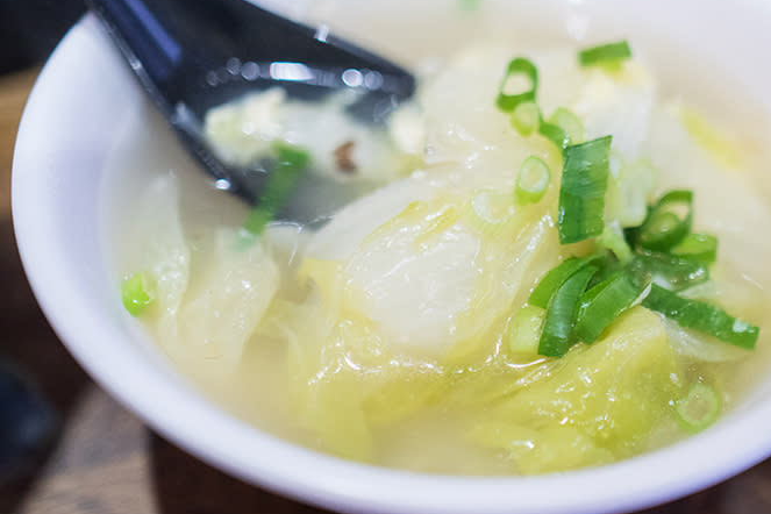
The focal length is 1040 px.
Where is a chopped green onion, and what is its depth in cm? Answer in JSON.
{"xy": [701, 318], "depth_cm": 15.6}
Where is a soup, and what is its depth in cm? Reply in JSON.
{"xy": [492, 258], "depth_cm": 15.5}
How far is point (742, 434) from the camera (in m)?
0.125
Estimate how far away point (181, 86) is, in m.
0.178
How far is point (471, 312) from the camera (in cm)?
15.2
